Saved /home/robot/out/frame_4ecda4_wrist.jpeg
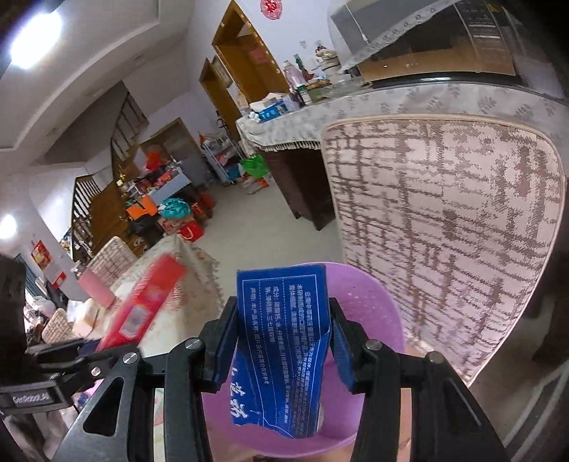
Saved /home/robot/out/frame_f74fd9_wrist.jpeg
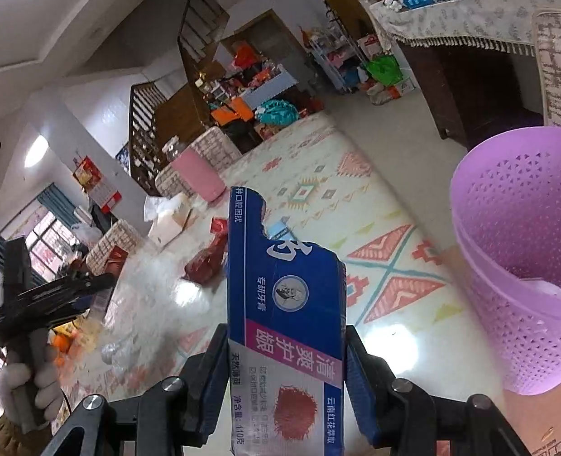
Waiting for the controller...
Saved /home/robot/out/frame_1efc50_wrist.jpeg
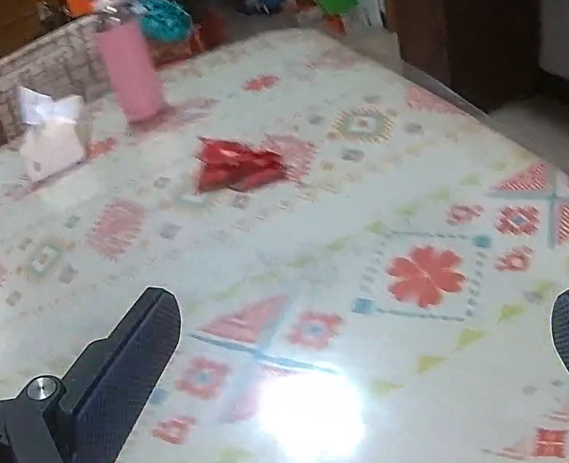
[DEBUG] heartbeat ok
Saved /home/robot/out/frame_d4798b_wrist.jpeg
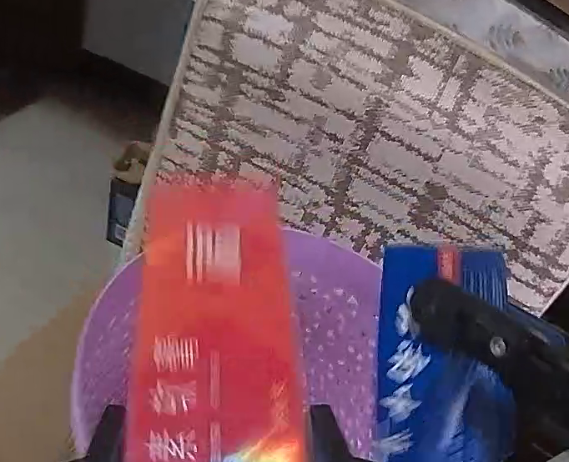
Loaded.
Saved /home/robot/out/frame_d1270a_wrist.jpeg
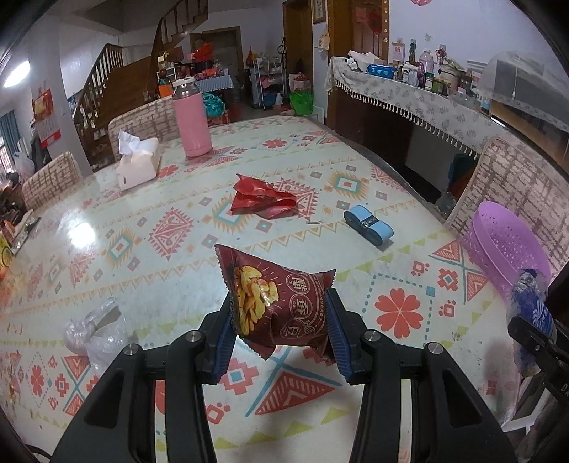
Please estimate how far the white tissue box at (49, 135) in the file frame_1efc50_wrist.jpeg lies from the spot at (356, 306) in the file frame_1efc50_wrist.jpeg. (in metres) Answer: 0.474
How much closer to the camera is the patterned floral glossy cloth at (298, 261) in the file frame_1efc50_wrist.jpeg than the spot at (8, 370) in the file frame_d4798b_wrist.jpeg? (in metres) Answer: 0.094
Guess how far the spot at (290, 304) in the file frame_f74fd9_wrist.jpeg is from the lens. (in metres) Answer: 0.104
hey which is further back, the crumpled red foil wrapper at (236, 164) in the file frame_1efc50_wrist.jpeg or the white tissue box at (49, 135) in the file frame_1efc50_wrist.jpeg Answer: white tissue box
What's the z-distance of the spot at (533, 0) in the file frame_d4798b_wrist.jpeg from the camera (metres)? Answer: 0.605
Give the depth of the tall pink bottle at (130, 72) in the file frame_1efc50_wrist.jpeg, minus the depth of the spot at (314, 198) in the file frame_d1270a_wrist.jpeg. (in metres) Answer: 0.254
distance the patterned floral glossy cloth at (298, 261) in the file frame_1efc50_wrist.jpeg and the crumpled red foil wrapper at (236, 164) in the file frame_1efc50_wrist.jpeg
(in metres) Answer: 0.136
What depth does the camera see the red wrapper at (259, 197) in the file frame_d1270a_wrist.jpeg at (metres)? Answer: 0.289
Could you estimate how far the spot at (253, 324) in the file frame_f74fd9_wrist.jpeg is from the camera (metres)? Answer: 0.098
